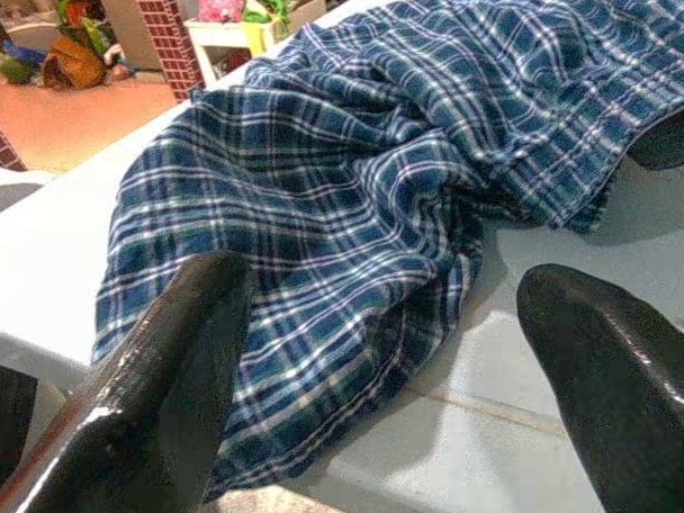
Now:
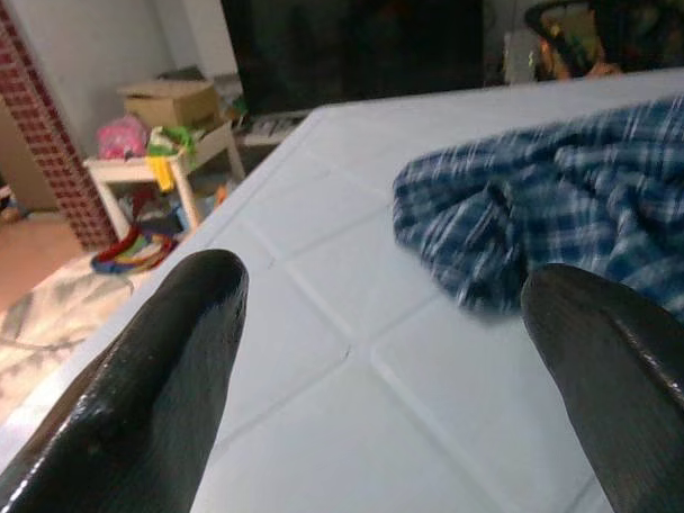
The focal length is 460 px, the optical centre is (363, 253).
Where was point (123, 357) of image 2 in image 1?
on the gripper
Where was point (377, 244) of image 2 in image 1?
hidden
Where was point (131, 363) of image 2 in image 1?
on the gripper
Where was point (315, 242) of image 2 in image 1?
hidden
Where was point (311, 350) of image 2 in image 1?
hidden
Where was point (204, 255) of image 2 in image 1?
on the gripper
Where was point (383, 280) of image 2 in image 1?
hidden
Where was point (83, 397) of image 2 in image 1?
on the gripper
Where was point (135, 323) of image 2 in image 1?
on the gripper
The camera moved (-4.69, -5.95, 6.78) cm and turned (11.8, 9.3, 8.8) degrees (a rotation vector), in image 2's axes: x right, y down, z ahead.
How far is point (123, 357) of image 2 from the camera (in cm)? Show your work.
Match in image 1: it moves with the camera, so can't triangulate
Depth by eye ≈ 6.2 cm
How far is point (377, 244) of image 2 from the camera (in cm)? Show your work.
Match in image 1: hidden, so can't triangulate
Depth by eye ≈ 33.0 cm
